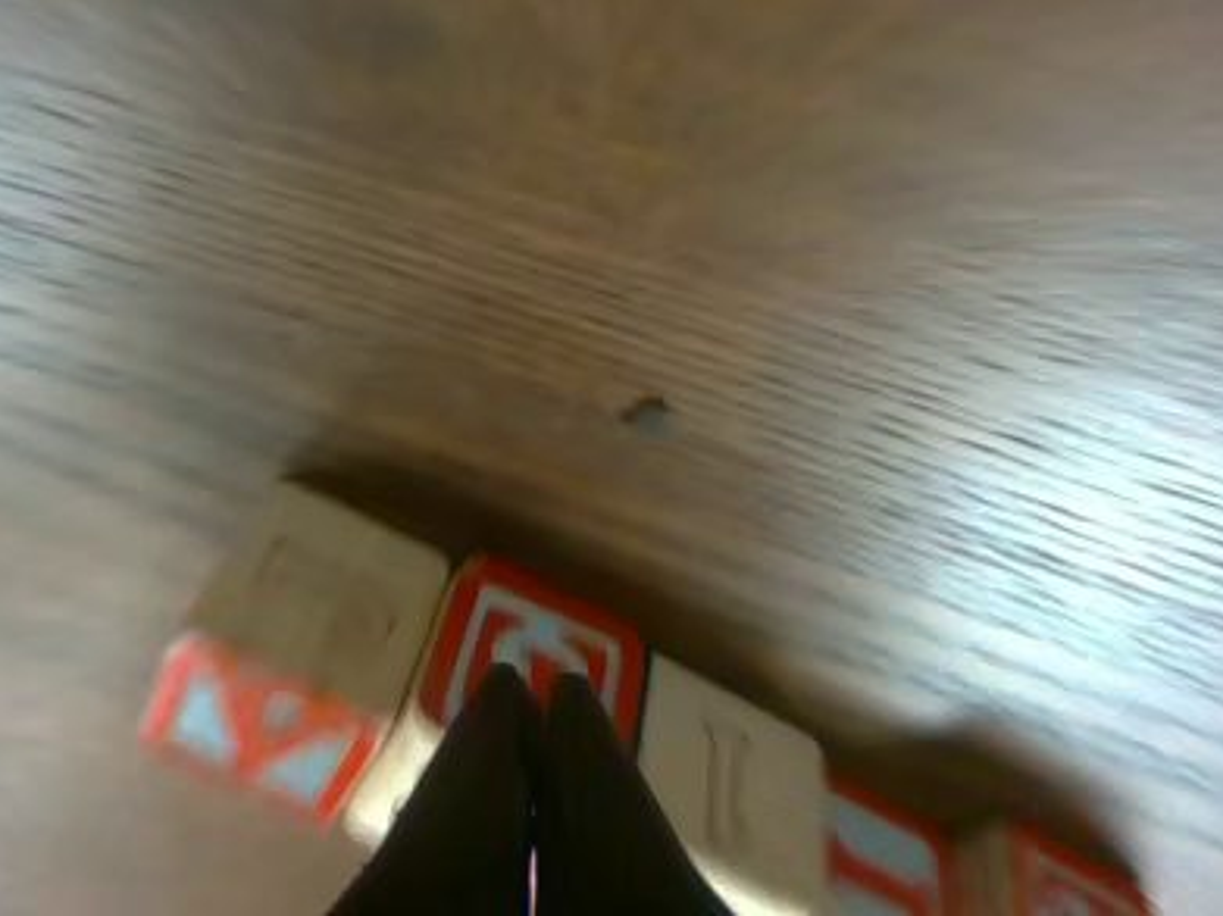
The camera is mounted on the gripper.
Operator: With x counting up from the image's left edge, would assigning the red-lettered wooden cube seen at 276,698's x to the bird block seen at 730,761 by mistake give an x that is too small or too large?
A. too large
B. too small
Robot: B
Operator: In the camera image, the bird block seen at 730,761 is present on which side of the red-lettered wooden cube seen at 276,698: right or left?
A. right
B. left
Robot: A
